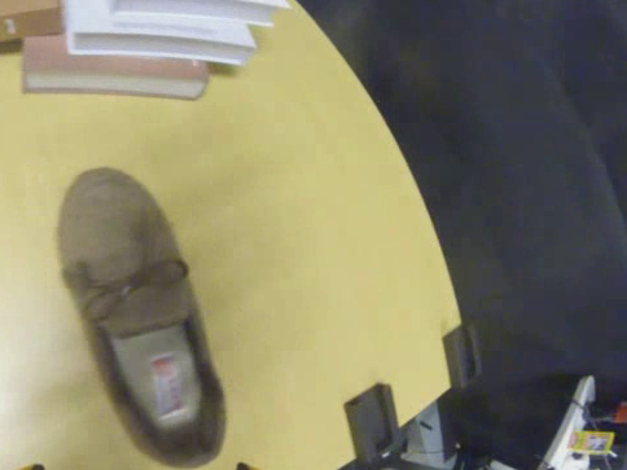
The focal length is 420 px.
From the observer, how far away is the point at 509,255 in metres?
0.93

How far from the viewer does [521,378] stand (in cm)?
103.8

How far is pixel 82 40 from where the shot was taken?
0.28 metres

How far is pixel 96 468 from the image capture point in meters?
0.24

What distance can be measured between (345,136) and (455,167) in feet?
1.87

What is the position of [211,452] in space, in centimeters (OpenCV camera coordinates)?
(-5.4, 14.9, 21.9)

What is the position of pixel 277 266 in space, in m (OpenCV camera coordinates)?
(-0.032, 0.031, 0.377)

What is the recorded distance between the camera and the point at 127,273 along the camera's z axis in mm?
230

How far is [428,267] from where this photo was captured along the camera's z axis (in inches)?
19.48

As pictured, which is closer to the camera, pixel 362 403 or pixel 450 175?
pixel 362 403

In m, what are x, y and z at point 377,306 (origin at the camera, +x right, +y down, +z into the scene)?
(0.068, 0.080, 0.432)

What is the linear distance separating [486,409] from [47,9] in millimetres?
1537

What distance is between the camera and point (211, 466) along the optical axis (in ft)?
0.96

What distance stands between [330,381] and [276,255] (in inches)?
5.61

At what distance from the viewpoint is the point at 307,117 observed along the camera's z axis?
18.03 inches

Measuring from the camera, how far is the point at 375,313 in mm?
427

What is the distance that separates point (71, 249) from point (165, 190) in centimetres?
12.1

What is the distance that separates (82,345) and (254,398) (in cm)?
15.3

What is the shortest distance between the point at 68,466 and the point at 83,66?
37.6 centimetres

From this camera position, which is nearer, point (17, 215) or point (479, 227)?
point (17, 215)

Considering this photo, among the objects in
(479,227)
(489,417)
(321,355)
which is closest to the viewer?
(321,355)

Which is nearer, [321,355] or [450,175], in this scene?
[321,355]

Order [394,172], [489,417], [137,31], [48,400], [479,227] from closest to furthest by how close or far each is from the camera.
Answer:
1. [48,400]
2. [137,31]
3. [394,172]
4. [479,227]
5. [489,417]
